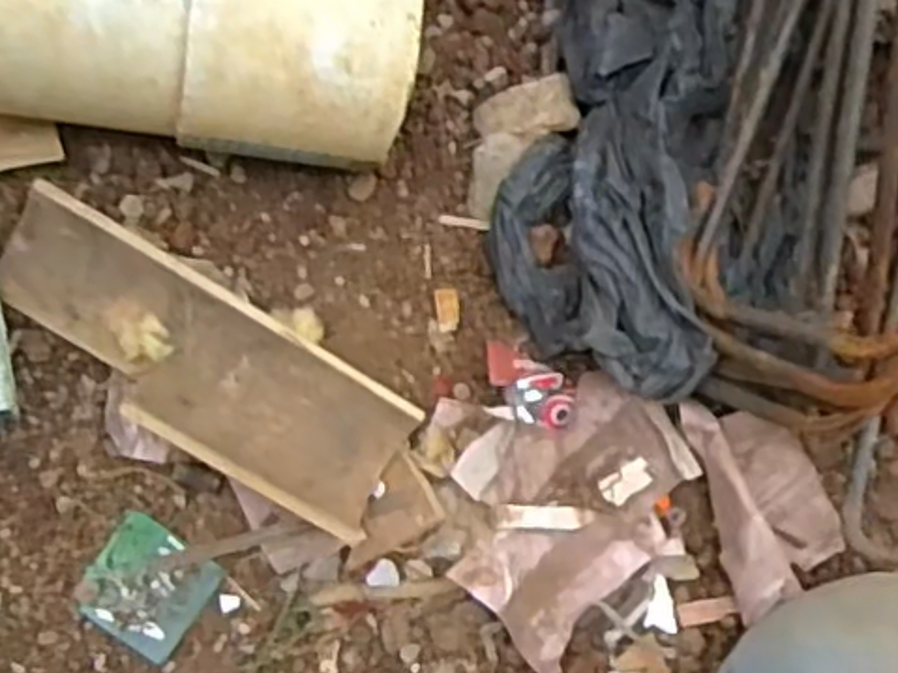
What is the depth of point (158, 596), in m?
0.46
